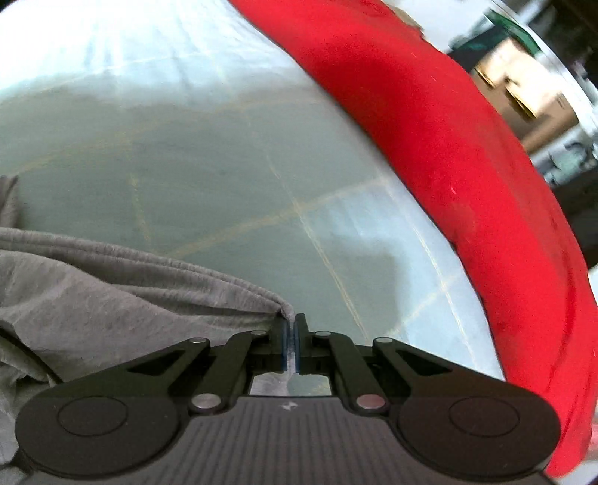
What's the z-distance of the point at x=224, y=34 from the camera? 13.8 in
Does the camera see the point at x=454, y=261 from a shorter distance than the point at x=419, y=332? no
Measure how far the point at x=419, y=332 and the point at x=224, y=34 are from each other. 21.0 in
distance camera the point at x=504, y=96 38.7 in
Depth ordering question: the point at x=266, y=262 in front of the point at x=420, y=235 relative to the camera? yes
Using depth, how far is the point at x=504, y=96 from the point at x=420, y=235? 57.1 in
